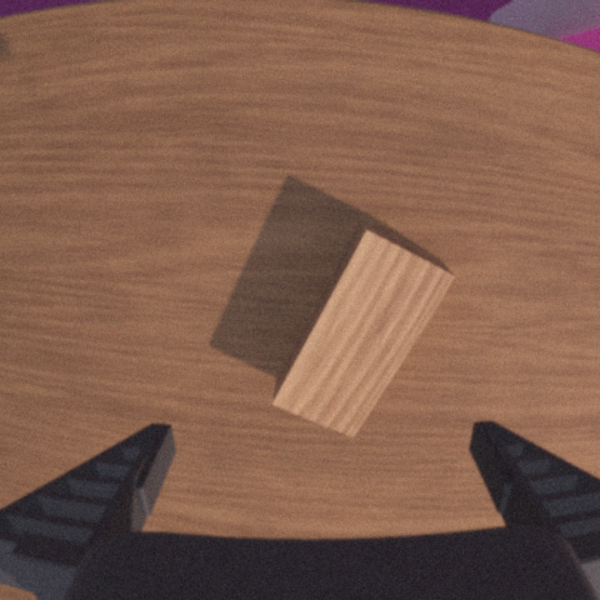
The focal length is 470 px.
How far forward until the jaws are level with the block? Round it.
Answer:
5 in
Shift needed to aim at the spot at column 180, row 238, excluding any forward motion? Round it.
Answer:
3 in left, 1 in up
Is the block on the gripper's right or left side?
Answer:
right
